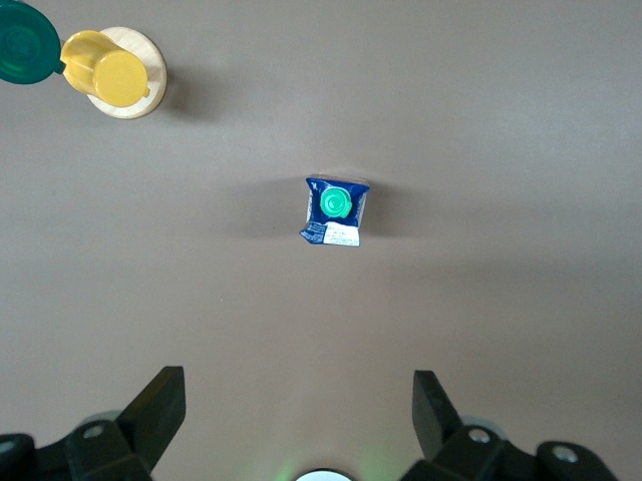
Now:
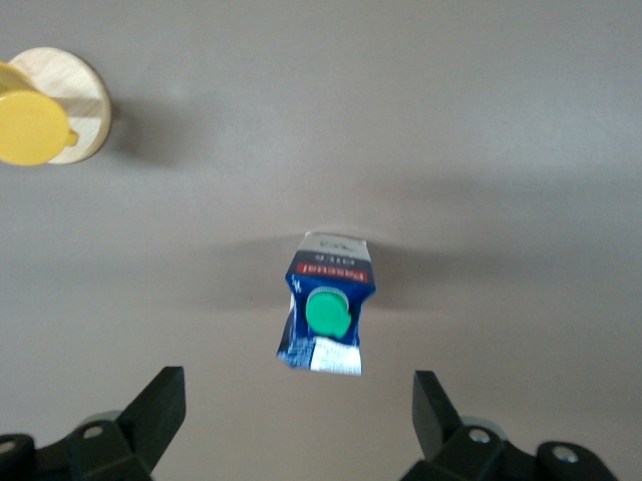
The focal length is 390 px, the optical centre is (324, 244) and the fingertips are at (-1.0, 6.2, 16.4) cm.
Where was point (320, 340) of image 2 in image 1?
[330, 224]
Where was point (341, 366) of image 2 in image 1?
[345, 240]
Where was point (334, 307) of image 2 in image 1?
[340, 198]
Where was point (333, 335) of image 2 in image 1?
[339, 216]
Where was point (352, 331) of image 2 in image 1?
[353, 215]
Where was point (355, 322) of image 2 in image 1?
[355, 210]
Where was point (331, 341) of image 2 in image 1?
[338, 224]
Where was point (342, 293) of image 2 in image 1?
[346, 189]
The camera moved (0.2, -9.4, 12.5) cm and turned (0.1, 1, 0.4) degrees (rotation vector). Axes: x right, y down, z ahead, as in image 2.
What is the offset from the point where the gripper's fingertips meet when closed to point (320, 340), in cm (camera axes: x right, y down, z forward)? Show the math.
In image 1: (330, 224)
Lens distortion: small
Without the rotation = (330, 224) rotated by (-0.1, -1, -0.4) degrees = (323, 225)
Parallax in y = 225 - 340 = -115 px
Pixels from centre = 225 - 244 = -19 px
Depth = (focal length × move down - pixels from centre × move ahead) / parallax = (390 × (-9.4) - (-19) × 12.5) / (-115) = (-3666 - (-237.5)) / (-115) = -3428.5 / (-115) = 29.8 cm
Right of the camera = (x - centre x) × depth / focal length = (320 - 324) × 29.8 / 390 = -0.3 cm
Down from the camera = (y - centre y) × depth / focal length = (340 - 244) × 29.8 / 390 = 7.3 cm
From the fingertips = (right, down, depth) - fingertips = (-0.3, 7.3, 29.8) - (-1.0, 6.2, 16.4) = (0.7, 1.1, 13.4) cm
Between the fingers? no
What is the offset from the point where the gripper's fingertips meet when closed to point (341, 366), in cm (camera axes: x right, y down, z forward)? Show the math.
In image 1: (345, 240)
Lens distortion: small
Without the rotation = (345, 240) rotated by (-0.1, -1, -0.4) degrees = (338, 241)
Parallax in y = 241 - 366 = -125 px
Pixels from centre = 241 - 244 = -3 px
Depth = (focal length × move down - pixels from centre × move ahead) / parallax = (390 × (-9.4) - (-3) × 12.5) / (-125) = (-3666 - (-37.5)) / (-125) = -3628.5 / (-125) = 29.0 cm
Right of the camera = (x - centre x) × depth / focal length = (341 - 324) × 29.0 / 390 = 1.3 cm
Down from the camera = (y - centre y) × depth / focal length = (366 - 244) × 29.0 / 390 = 9.1 cm
From the fingertips = (right, down, depth) - fingertips = (1.3, 9.1, 29.0) - (-1.0, 6.2, 16.4) = (2.3, 2.9, 12.6) cm
Between the fingers? no
